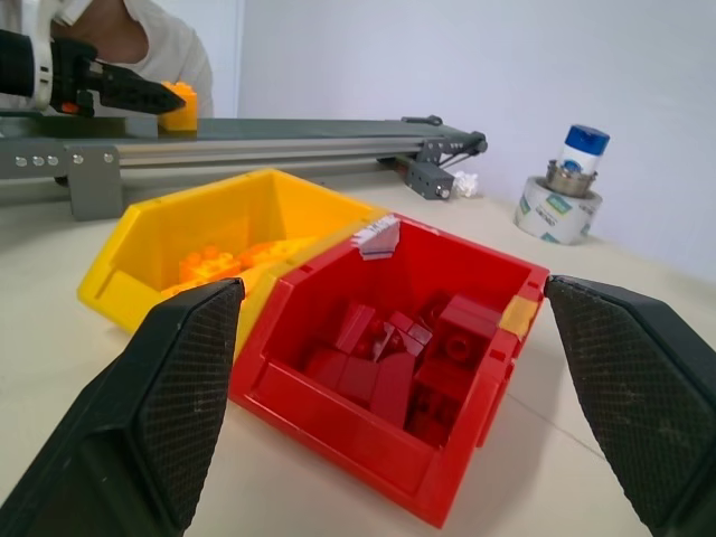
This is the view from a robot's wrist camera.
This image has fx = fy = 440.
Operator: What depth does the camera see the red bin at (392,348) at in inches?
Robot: 10.2 inches
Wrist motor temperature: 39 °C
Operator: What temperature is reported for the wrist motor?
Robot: The wrist motor temperature is reported as 39 °C.
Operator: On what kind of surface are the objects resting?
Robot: A pale, smooth tabletop
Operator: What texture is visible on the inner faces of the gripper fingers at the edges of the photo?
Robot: They have a fine, grid-like texture.
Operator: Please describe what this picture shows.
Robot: Two dark gripper fingers frame a red bin and a yellow bin holding plastic blocks on a pale table, with a conveyor, a person and another gripper holding an orange block behind them.
